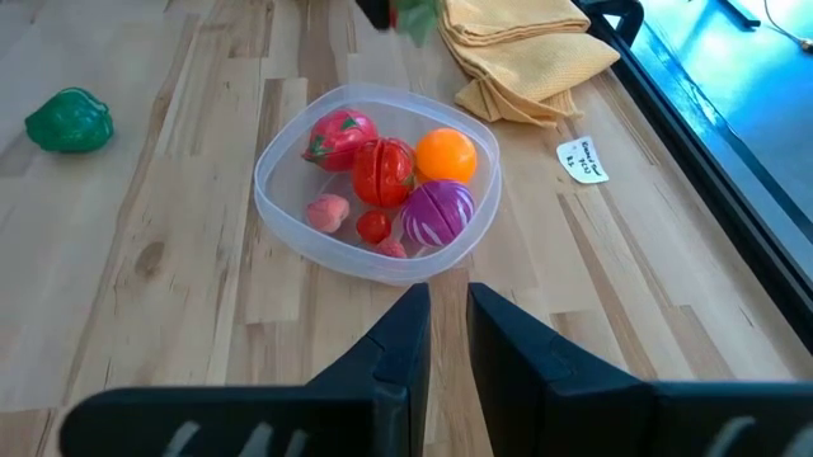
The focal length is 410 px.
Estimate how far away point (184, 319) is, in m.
0.28
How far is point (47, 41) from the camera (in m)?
0.46
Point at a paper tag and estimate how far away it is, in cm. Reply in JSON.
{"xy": [577, 152], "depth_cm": 41.2}
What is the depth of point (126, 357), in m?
0.26
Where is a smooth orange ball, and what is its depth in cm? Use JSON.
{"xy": [445, 151], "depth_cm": 33.3}
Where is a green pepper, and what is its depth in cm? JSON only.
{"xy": [69, 126], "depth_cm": 33.6}
